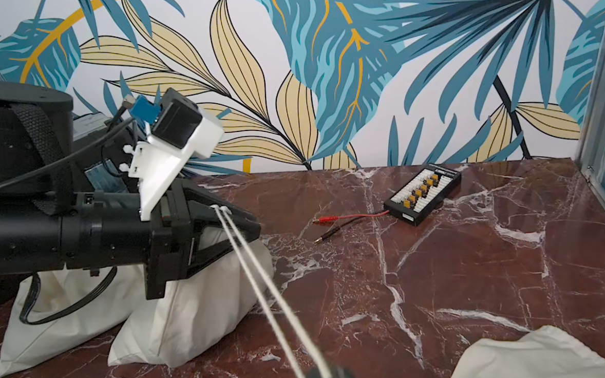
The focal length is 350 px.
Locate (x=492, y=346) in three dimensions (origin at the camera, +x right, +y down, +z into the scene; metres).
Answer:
(0.184, 0.143, 0.321)

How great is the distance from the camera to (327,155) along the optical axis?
75.2 centimetres

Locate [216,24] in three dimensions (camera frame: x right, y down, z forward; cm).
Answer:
(-15.8, -28.7, 66.1)

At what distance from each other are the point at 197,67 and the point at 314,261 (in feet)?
1.44

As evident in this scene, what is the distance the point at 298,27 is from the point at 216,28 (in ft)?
0.52

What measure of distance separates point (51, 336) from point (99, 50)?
52.3 centimetres

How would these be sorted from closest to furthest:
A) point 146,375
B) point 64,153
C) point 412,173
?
point 64,153
point 146,375
point 412,173

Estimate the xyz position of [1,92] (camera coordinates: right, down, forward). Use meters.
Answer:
(-0.196, -0.059, 0.243)

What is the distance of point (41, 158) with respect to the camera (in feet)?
0.83

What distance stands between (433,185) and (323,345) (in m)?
0.33

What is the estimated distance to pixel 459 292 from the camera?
44.7 centimetres

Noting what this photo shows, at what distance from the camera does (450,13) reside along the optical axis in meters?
0.56

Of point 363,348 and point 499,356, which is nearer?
point 499,356

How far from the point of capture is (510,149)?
651 mm

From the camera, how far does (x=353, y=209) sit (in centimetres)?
62.8

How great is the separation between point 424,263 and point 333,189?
9.88 inches

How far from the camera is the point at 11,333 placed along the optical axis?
49.4 centimetres

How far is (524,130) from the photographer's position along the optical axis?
627 mm

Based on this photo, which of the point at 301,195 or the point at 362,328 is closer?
the point at 362,328

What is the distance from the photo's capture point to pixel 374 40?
0.61m

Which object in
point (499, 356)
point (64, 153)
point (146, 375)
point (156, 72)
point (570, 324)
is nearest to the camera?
point (64, 153)

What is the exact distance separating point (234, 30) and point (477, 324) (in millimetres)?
605

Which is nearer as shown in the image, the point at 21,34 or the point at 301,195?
the point at 301,195
